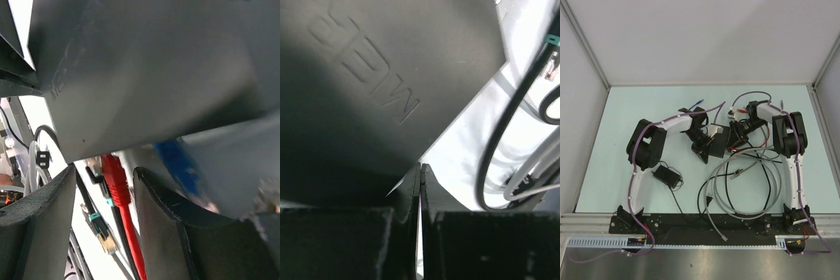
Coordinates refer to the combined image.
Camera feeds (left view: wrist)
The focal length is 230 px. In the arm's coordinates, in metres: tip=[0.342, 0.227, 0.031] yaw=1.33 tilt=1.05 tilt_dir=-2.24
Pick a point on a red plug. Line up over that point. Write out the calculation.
Red plug: at (115, 175)
Going straight down, the gripper lands at: (107, 169)
Offset right in the picture ≈ 0.005 m
Offset up in the picture ≈ -0.002 m
Picture right, in the arm's axes = (cos(yaw), sin(yaw)) = (cos(1.33), sin(1.33)) = (0.238, 0.971)
Picture up, in the arm's axes = (-sin(yaw), cos(yaw)) = (-0.971, 0.238)
Move = offset right × picture right + offset up × picture up = 0.005 × (0.238, 0.971) + (-0.002) × (-0.971, 0.238) = (0.003, 0.004) m
Target = tip + move = (0.342, 0.227) + (0.003, 0.004) = (0.345, 0.231) m
Distance to move = √(0.003² + 0.004²) = 0.005 m
Already lined up (within 0.02 m)? 0.005 < 0.02, so yes
